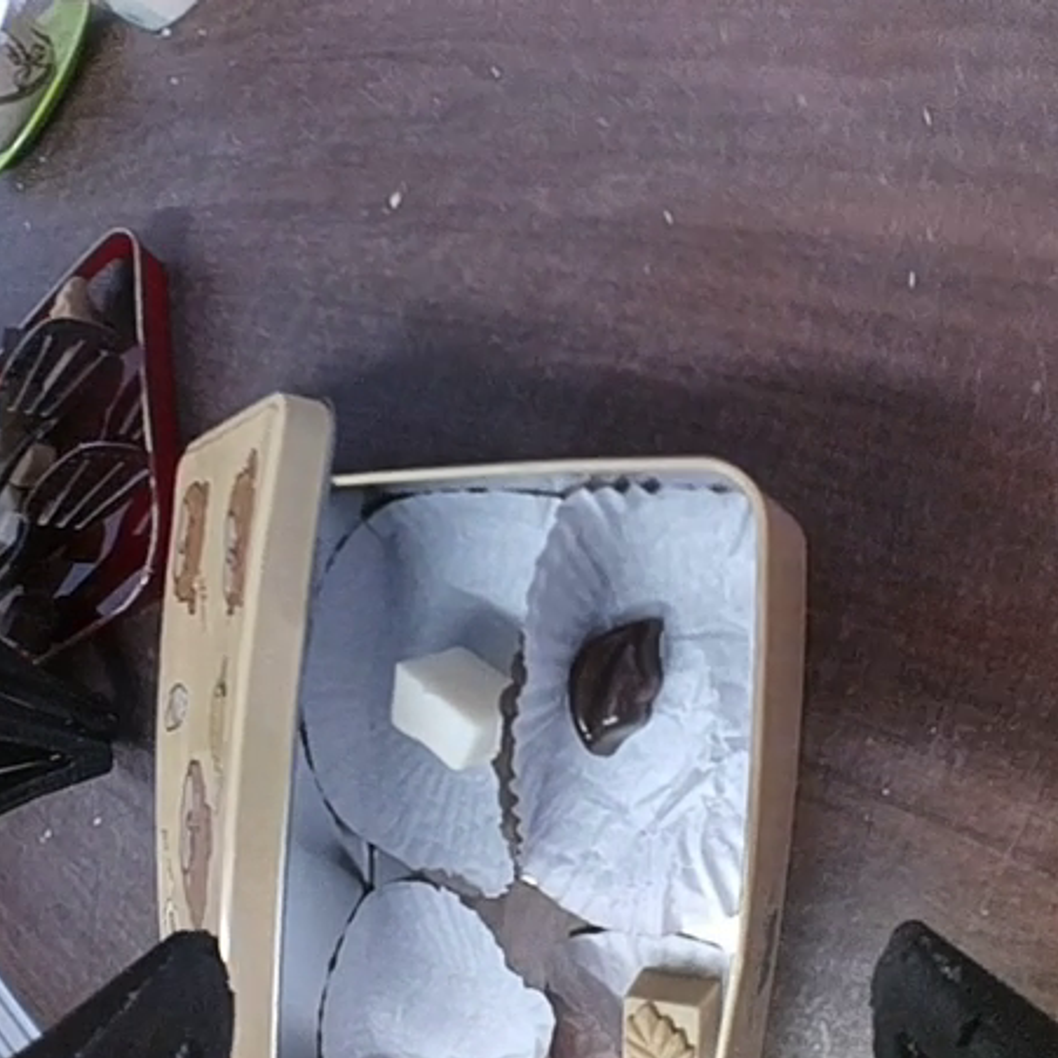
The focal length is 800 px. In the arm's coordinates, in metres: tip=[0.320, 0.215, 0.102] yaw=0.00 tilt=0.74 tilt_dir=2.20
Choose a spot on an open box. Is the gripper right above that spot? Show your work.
Open box: at (782, 704)
Spot straight below the gripper: (722, 858)
Gap right in the image ~ 0.016 m
Gap up in the image ~ 0.034 m
Image right, in the arm's axes = (cos(yaw), sin(yaw)) = (cos(0.00), sin(0.00)) = (1.000, 0.000)
Image up, in the arm's axes = (-sin(yaw), cos(yaw)) = (0.000, 1.000)
Move = gap right * image right + gap up * image up = 0.016 * (1.000, 0.000) + 0.034 * (0.000, 1.000) = (0.016, 0.034) m
Goal = tip + move = (0.320, 0.215) + (0.016, 0.034) = (0.336, 0.249) m
Distance to move = sqrt(0.016**2 + 0.034**2) = 0.038 m
Lined up (within 0.02 m)? 0.038 >= 0.02, so no
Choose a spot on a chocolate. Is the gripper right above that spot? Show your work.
Chocolate: at (618, 681)
Spot straight below the gripper: (722, 858)
Gap right in the image ~ -0.021 m
Gap up in the image ~ 0.040 m
Image right, in the arm's axes = (cos(yaw), sin(yaw)) = (cos(0.00), sin(0.00)) = (1.000, 0.000)
Image up, in the arm's axes = (-sin(yaw), cos(yaw)) = (0.000, 1.000)
Move = gap right * image right + gap up * image up = -0.021 * (1.000, 0.000) + 0.040 * (0.000, 1.000) = (-0.021, 0.040) m
Goal = tip + move = (0.320, 0.215) + (-0.021, 0.040) = (0.299, 0.255) m
Distance to move = sqrt((-0.021)**2 + 0.040**2) = 0.045 m
Lined up (within 0.02 m)? 0.045 >= 0.02, so no
